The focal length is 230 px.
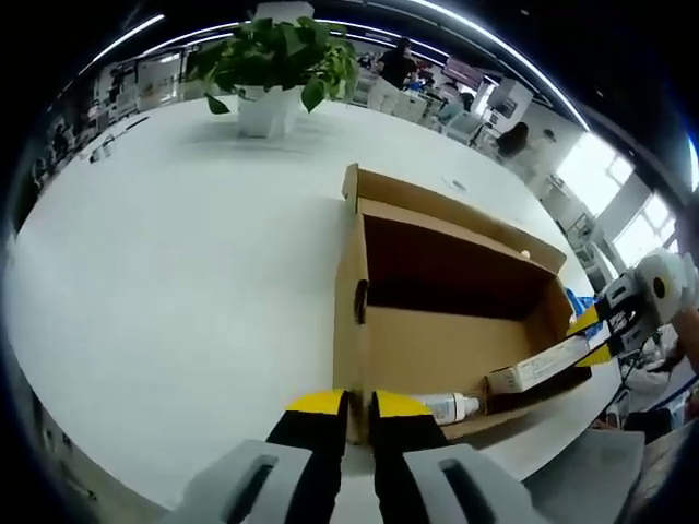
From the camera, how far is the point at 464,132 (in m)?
2.126

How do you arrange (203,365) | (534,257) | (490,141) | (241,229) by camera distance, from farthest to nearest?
1. (490,141)
2. (534,257)
3. (241,229)
4. (203,365)

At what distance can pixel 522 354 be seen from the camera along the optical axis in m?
0.251

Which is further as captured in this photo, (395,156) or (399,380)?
(395,156)

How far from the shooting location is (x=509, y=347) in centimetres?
25.1

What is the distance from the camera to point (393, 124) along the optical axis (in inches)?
27.27

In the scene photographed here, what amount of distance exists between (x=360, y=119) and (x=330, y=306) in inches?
27.81

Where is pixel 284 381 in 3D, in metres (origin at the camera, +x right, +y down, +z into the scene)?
(-0.062, 0.079, 0.169)

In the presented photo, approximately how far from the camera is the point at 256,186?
294 millimetres

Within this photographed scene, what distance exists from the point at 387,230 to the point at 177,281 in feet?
0.701

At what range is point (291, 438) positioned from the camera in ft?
0.215

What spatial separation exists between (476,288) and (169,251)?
362 millimetres

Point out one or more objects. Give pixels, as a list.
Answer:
- brown cardboard shoe box [347,318]
- potted plant [279,60]

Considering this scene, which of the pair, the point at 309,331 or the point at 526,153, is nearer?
the point at 309,331

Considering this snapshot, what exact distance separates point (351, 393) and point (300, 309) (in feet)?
0.381

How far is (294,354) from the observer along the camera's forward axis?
0.185 metres

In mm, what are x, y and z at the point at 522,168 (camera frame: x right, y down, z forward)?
(2086, -1490, 2131)

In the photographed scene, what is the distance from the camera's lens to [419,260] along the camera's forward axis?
7.74 inches
